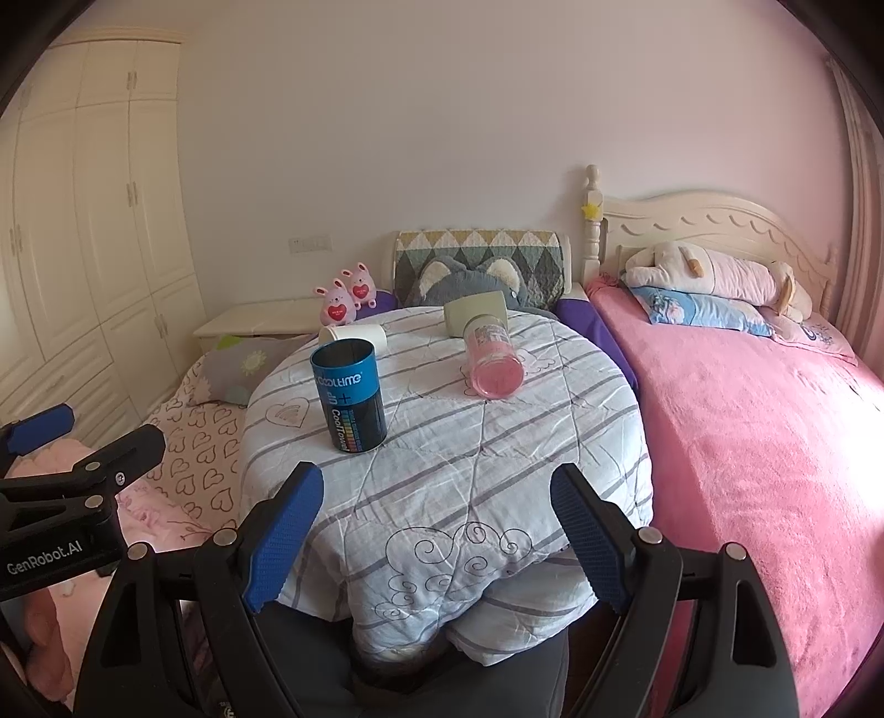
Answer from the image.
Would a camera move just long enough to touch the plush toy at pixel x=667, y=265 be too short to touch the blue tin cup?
no
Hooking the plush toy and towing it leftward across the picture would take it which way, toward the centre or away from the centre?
toward the centre
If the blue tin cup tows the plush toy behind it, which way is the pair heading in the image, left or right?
left
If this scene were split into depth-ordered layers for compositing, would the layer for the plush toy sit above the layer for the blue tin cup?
no
